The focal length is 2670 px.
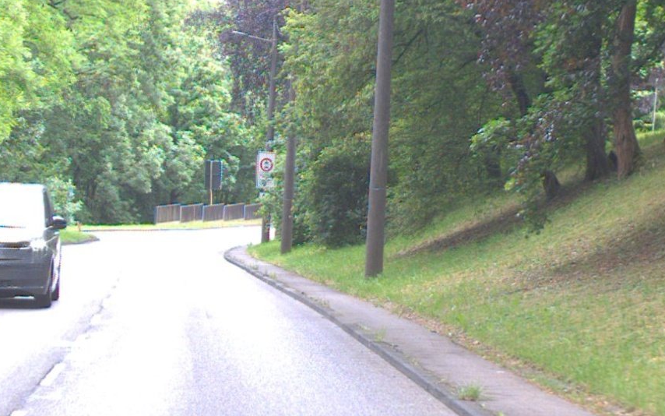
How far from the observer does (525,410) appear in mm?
19858

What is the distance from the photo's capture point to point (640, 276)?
3455 centimetres

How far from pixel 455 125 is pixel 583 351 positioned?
33.3m

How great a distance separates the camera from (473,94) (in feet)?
192

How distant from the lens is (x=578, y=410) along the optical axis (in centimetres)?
1988

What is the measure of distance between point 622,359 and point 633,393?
251cm

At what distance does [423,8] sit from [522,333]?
76.2 feet

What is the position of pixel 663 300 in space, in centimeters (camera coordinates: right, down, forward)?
(360, 100, 2908)

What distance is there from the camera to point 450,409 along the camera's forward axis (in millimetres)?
20450

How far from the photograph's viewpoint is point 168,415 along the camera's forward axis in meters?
19.7

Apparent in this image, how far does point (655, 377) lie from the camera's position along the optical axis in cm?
2163

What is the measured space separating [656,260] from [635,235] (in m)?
4.41

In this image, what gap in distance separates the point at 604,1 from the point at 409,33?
830cm

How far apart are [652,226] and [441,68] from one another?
15.2 m

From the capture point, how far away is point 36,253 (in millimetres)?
40098

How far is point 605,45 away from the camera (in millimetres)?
42129

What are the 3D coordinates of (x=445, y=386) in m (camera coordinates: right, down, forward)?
(0.99, 1.55, 23.25)

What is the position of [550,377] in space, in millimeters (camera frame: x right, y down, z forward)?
(1920, 1487, 23569)
